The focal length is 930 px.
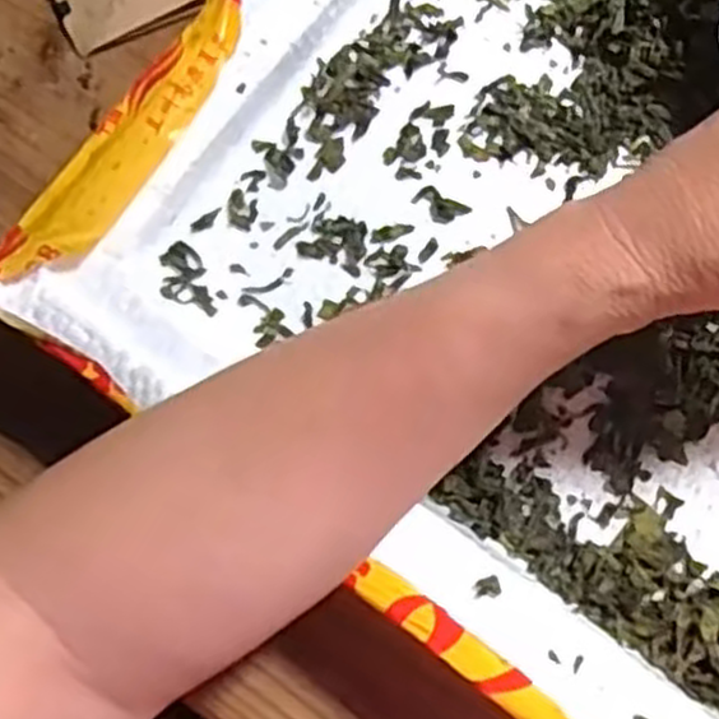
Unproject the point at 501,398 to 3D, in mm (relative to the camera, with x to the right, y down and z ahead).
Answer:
(43, 11, 278)

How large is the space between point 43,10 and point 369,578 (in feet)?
0.905

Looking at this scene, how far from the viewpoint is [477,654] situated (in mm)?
307

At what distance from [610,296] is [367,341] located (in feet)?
0.232

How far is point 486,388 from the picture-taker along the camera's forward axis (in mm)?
271

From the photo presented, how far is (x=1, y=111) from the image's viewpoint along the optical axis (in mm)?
416

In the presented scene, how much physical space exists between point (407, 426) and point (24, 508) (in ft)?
0.350

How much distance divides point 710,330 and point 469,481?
0.102 meters

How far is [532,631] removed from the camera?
0.311m

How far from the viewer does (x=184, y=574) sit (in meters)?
0.276

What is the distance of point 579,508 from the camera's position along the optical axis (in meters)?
0.334

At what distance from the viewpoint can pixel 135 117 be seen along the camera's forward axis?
0.346 metres

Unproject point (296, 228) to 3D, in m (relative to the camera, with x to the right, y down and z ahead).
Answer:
(-0.022, -0.051, 0.367)

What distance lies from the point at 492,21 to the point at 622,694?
9.84 inches

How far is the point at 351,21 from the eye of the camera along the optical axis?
0.365 metres

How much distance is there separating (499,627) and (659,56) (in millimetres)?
211

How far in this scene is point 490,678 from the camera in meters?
0.306

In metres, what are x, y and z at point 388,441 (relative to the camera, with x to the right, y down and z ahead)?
(0.010, 0.022, 0.275)
